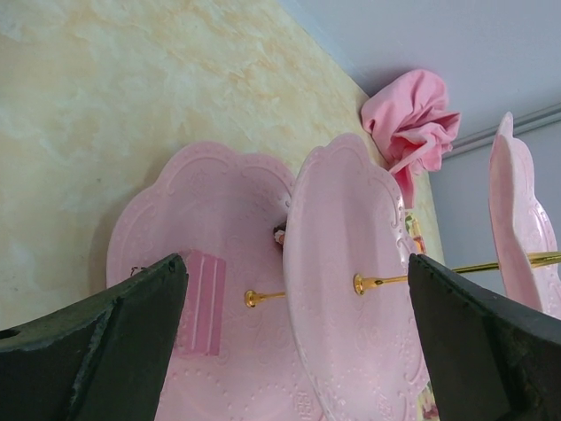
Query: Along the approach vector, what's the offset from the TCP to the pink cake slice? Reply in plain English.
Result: I'd say 16 mm.
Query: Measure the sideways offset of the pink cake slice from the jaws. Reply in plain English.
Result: Roughly 60 mm left.
